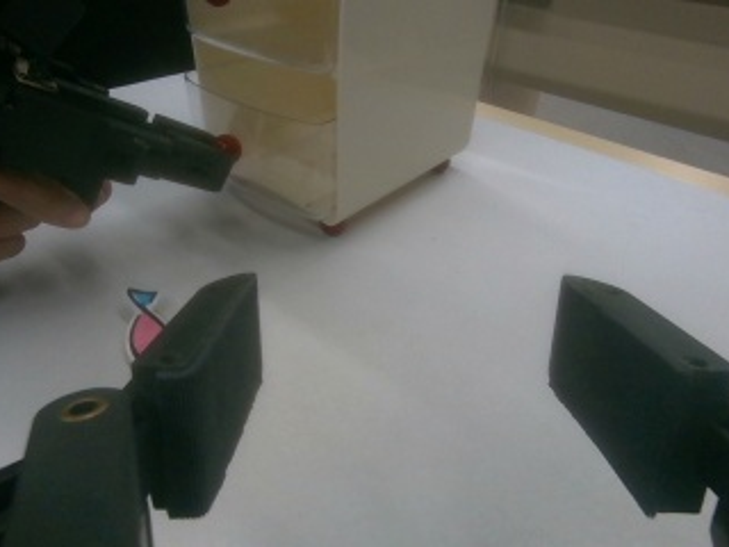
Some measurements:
Query: By how much does the camera's distance to point <582, 258> exceed its distance to point <194, 486>, in inches?
Result: Approximately 9.5 in
Query: How far apart, point to point, are point <119, 254> and point <634, 51>, in inches?
Result: Approximately 48.6 in
Query: Please tell me the depth of point <331, 162> as seen from the camera. (Unit: inches)
Result: Approximately 10.8 in
Query: I need the actual distance from point <194, 486> to point <276, 219>, not the on-screen one. (Unit: inches)
Result: Approximately 10.4 in
Query: Which is the more faraway one, point <119, 254> or point <682, 374>?
Result: Point <119, 254>
Query: From where the camera stands, is point <634, 51> or point <276, 219> closer?
Result: Point <276, 219>
